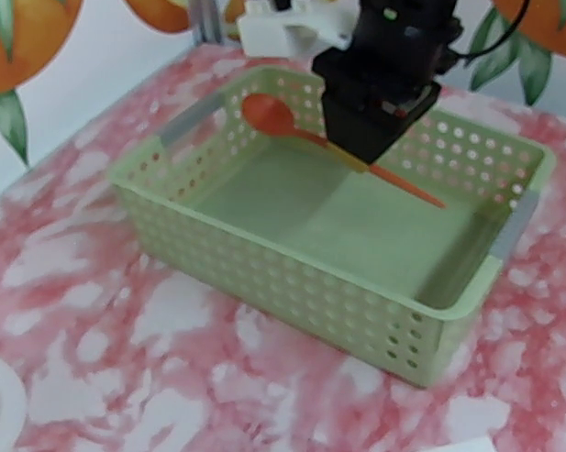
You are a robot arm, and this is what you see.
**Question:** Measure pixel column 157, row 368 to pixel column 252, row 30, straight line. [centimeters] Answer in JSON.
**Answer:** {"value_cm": 24.6}

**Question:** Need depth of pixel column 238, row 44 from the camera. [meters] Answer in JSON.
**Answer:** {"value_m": 0.887}

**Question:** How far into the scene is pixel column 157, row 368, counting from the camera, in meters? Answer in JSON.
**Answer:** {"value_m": 0.424}

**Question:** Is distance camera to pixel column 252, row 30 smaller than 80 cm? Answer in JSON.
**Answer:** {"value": true}

